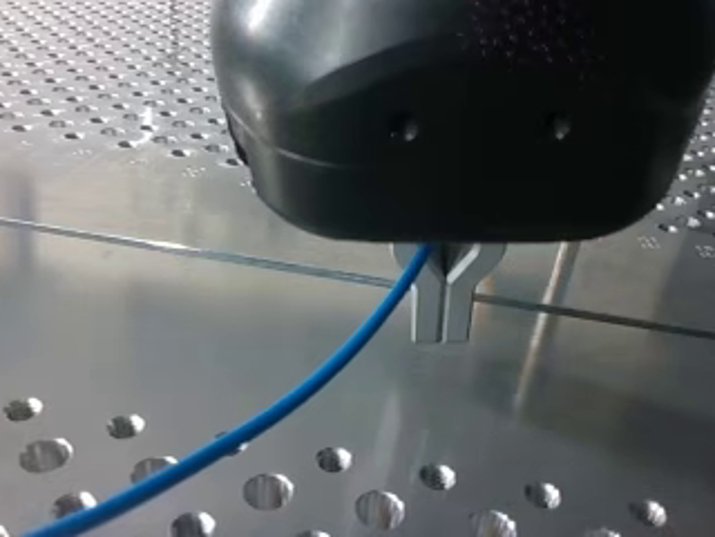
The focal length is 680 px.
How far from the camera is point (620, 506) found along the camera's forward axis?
0.410ft

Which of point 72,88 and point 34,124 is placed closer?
point 34,124

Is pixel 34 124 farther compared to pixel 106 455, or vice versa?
pixel 34 124

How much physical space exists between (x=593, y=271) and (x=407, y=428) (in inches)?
3.91

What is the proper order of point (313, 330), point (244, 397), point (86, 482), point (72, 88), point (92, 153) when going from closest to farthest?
point (86, 482)
point (244, 397)
point (313, 330)
point (92, 153)
point (72, 88)

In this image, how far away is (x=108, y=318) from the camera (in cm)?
16.1

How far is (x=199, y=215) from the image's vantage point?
0.700 ft

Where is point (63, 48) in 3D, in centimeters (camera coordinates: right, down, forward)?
(-15.2, -11.4, 36.5)

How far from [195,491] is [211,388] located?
0.028 m

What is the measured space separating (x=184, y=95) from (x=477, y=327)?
0.672ft

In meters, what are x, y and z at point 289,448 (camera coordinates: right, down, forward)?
(-0.013, 0.035, 0.130)

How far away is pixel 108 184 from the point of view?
0.226 metres

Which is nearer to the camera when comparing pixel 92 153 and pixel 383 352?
pixel 383 352

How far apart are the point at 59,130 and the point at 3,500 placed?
0.181 meters

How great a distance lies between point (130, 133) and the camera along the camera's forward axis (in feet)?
0.882

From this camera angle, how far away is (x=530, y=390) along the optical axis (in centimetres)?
15.3

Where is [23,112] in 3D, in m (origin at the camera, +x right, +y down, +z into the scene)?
(-0.129, -0.060, 0.274)

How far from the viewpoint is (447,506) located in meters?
0.121

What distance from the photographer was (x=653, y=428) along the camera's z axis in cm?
14.6

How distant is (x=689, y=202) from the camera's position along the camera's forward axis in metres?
0.268

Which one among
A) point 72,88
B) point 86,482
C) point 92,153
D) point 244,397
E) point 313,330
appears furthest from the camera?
point 72,88

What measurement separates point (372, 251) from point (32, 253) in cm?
9.2

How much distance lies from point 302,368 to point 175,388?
2.7 centimetres
